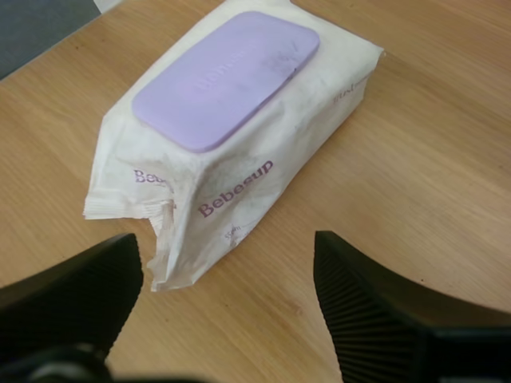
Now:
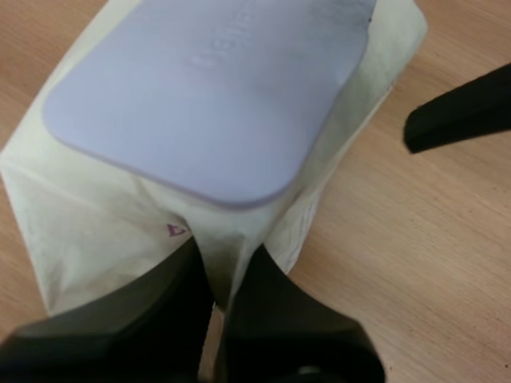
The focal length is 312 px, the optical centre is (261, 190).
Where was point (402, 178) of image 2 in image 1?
[364, 159]
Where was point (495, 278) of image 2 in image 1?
[418, 234]
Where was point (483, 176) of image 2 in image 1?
[436, 164]
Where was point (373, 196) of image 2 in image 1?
[337, 169]
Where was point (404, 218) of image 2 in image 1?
[357, 185]
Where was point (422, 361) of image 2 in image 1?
hidden
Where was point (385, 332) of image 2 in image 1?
hidden
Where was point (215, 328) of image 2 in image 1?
hidden
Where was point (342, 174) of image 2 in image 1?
[319, 153]
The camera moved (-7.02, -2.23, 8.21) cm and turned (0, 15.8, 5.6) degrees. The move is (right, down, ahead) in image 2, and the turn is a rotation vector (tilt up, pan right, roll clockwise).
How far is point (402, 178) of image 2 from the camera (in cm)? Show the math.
In image 1: (364, 159)
Lens distortion: small
With the camera's turn undone = (364, 159) rotated by (0, -15.8, -5.6) degrees = (271, 155)
Disparity in x = 271 − 402 = -131 px
Pixels from centre = 271 − 261 = 10 px
Depth = (focal length × move right − pixels from centre × move ahead) ÷ disparity = (312 × (-7.02) − 10 × 8.21) ÷ (-131) = (-2190.24 − 82.1) ÷ (-131) = -2272.34 ÷ (-131) = 17.3 cm
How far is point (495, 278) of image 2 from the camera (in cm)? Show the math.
In image 1: (418, 234)
Lens distortion: small
With the camera's turn undone = (418, 234) rotated by (0, -15.8, -5.6) degrees = (324, 220)
Disparity in x = 324 − 495 = -171 px
Pixels from centre = 324 − 261 = 63 px
Depth = (focal length × move right − pixels from centre × move ahead) ÷ disparity = (312 × (-7.02) − 63 × 8.21) ÷ (-171) = (-2190.24 − 517.23) ÷ (-171) = -2707.47 ÷ (-171) = 15.8 cm
